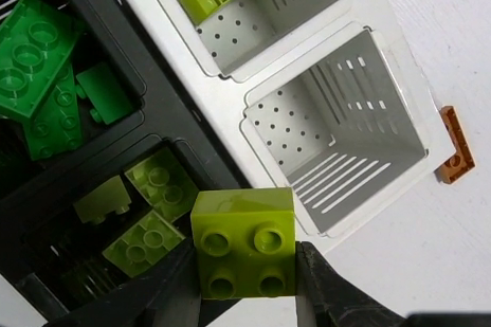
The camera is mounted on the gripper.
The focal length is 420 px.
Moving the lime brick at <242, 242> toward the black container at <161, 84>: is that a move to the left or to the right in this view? Left
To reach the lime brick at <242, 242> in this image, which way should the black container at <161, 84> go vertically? Down
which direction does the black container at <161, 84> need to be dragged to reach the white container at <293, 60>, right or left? Right
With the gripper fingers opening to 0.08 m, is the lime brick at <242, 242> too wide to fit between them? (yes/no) No
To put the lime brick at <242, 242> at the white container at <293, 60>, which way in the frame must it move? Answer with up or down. Up
